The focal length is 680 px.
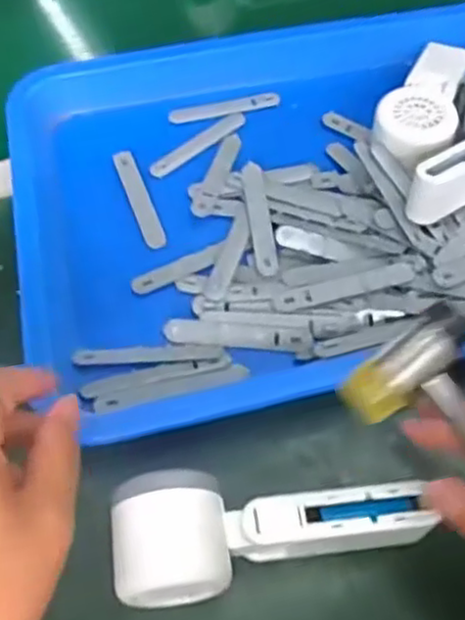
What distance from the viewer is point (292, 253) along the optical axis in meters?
0.475

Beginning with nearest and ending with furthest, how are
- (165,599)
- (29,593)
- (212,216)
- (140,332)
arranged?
(29,593) < (165,599) < (140,332) < (212,216)

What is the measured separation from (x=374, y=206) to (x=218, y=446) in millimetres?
201

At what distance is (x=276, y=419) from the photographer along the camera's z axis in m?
0.415

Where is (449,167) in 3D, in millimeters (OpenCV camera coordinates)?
(145, -95, 451)

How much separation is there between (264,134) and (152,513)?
12.96 inches

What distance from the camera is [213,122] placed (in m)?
0.554

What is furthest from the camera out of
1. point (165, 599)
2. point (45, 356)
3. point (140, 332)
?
point (140, 332)

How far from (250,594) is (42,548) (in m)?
0.154

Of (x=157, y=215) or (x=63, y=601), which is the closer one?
(x=63, y=601)

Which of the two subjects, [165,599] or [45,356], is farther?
[45,356]

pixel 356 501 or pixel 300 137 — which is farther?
pixel 300 137

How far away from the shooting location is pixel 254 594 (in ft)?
1.211

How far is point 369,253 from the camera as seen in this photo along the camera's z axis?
46.6cm

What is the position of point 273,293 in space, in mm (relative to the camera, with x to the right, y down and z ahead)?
(27, -12, 455)

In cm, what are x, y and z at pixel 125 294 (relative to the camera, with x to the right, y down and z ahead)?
(-7.4, -1.1, 46.7)

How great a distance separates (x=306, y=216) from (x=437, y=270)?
97 millimetres

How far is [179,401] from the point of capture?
0.417m

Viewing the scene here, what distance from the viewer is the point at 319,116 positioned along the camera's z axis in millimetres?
564

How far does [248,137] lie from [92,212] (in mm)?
143

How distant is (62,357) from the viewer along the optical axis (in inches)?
16.58

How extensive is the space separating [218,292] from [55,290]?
0.358 ft

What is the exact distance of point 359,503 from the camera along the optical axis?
14.07 inches
